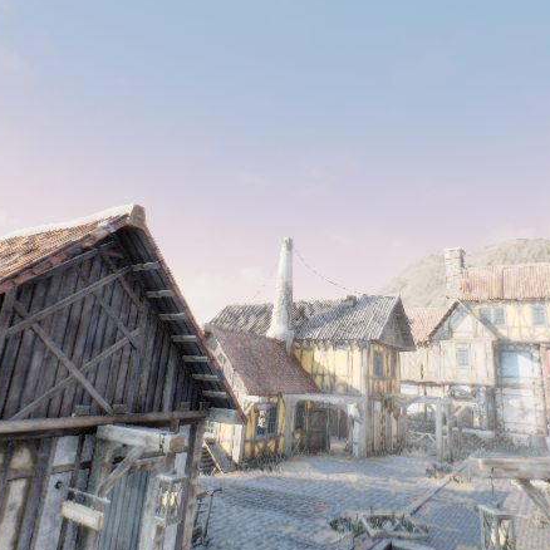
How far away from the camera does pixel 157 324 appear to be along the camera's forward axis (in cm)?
699

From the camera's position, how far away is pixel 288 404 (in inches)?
797

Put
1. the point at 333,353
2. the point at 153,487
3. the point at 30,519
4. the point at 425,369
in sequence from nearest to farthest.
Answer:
the point at 30,519 < the point at 153,487 < the point at 333,353 < the point at 425,369

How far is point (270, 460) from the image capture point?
18390mm

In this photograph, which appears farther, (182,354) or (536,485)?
(536,485)

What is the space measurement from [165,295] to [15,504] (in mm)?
3137

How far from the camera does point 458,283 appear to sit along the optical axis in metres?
31.6

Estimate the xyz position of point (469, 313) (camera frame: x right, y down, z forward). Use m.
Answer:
(14.26, 2.83, 28.52)

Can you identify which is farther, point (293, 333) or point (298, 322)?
point (298, 322)

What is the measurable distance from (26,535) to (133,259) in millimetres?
3770

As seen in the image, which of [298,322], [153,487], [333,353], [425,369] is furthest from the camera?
[425,369]

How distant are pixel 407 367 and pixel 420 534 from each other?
75.1 ft

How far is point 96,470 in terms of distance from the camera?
6.02 m

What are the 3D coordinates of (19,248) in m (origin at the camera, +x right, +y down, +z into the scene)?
(-3.79, -0.41, 6.32)

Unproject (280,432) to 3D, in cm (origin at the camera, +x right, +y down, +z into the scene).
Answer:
(36, 762, 1985)

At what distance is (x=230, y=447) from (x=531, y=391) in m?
21.2

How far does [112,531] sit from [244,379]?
970 centimetres

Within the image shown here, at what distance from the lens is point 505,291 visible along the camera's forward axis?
92.6 ft

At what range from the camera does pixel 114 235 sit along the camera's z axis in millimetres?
6373

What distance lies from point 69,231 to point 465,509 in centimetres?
1423

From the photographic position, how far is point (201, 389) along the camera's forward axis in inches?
301

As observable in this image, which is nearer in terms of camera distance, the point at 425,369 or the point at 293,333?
the point at 293,333

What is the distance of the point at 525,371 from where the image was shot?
26.7m
